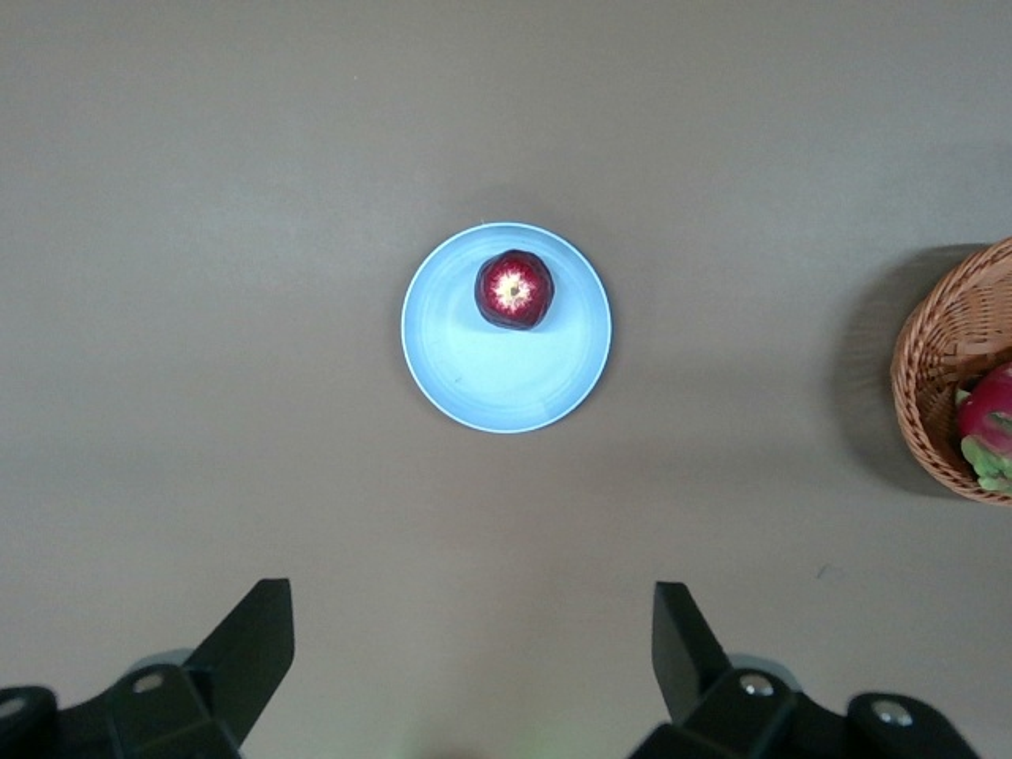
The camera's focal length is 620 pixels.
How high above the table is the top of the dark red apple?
Its top is 9 centimetres up.
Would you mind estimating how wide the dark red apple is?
Around 7 centimetres, I'd say.
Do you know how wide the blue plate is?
Close to 20 centimetres.
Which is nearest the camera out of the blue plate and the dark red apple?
The dark red apple, by the look of it.
